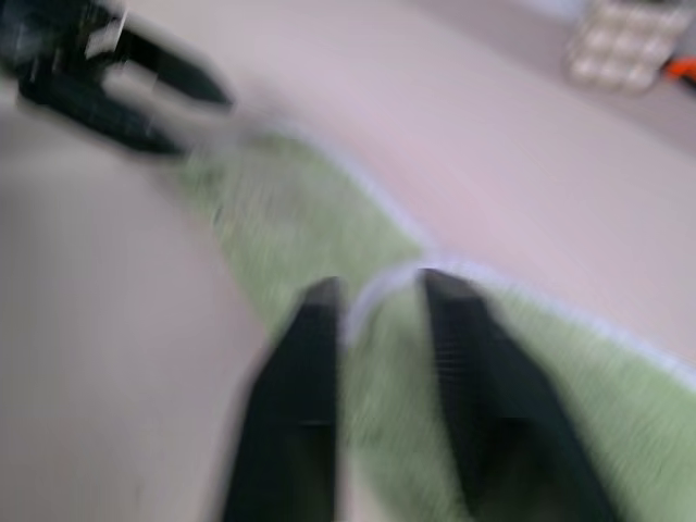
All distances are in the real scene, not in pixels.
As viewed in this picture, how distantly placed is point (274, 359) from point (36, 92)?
206 millimetres

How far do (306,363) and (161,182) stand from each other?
0.244 meters

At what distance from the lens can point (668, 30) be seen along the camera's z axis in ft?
1.354

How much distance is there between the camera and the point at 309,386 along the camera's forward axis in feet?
0.215

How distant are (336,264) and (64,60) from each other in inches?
6.56

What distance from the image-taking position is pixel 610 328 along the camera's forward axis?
0.218m

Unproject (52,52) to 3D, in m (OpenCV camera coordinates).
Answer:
(-0.137, -0.098, 0.202)

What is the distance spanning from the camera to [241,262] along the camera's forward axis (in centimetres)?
23.4

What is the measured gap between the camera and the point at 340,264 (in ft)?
0.768

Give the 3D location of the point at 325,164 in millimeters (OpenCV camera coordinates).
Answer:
(-11, -65, 293)

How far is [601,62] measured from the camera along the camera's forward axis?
43.8 centimetres

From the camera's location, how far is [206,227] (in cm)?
25.1

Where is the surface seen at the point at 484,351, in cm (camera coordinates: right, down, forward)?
(2.3, 1.5, 7.0)

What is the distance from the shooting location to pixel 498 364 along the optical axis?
0.068 metres

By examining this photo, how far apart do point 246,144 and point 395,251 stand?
13.8 cm

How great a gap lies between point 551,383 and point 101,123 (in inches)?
8.74

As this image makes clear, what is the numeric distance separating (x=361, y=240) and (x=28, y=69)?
18.0 cm

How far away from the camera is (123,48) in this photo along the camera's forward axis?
0.252m
